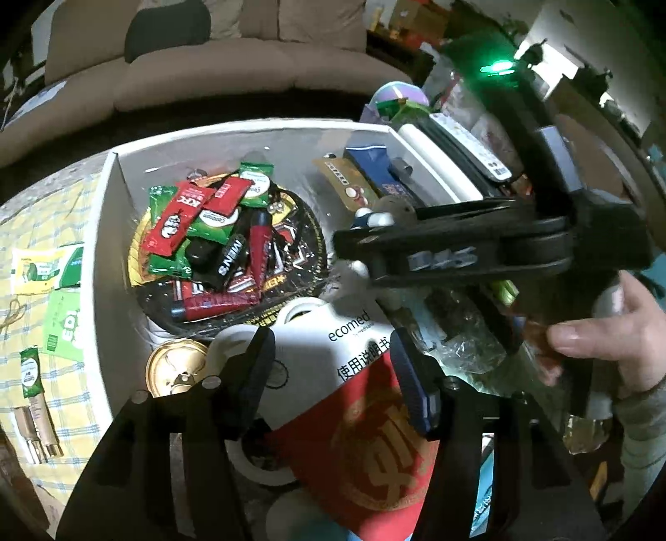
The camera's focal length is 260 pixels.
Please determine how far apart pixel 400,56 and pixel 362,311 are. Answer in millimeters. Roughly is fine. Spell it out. One thousand four hundred five millimetres.
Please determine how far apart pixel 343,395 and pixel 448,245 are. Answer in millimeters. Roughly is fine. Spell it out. Eighty-seven millimetres.
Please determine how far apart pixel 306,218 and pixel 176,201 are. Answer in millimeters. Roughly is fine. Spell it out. One hundred nine millimetres.
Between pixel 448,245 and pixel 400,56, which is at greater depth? Pixel 400,56.
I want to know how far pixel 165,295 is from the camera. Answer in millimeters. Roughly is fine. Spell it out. One hundred forty-one millimetres.
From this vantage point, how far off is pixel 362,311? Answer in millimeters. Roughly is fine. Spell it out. One hundred fifty-seven millimetres.
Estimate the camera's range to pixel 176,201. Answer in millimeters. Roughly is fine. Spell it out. One hundred seventy millimetres.
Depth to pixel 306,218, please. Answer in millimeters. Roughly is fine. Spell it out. Two hundred fifteen millimetres.
